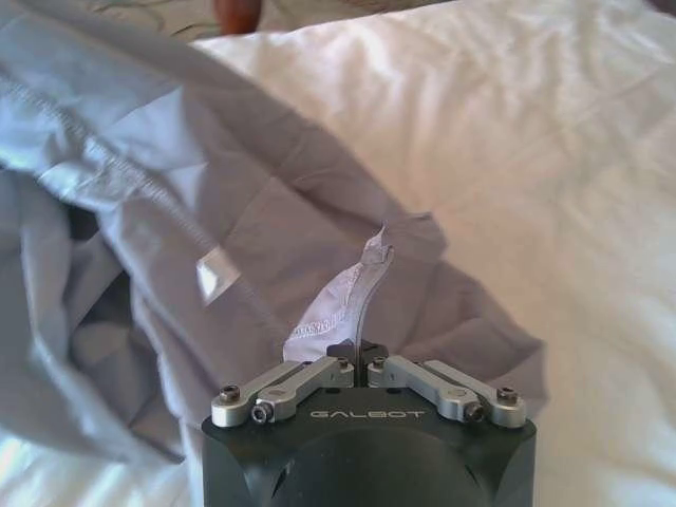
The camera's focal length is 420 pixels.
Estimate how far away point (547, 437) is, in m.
0.32
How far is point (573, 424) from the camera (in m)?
0.33
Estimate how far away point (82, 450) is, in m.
0.25
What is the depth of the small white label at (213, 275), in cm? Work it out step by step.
Real size ~ 2.6 cm
Opposite edges: (201, 259), (224, 291)
Size in pixels = sqrt((224 - 201)**2 + (291 - 259)**2) = 39 px
Depth = focal length * real size / size in pixels = 420 * 2.6 / 39 = 28.0 cm
